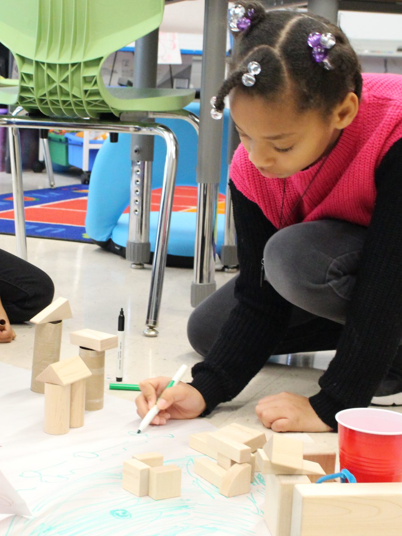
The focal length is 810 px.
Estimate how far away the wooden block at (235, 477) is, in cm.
93.9
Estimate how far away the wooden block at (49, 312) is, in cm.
126.1
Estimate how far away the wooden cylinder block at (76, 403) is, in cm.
111.6
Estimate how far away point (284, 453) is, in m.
0.855
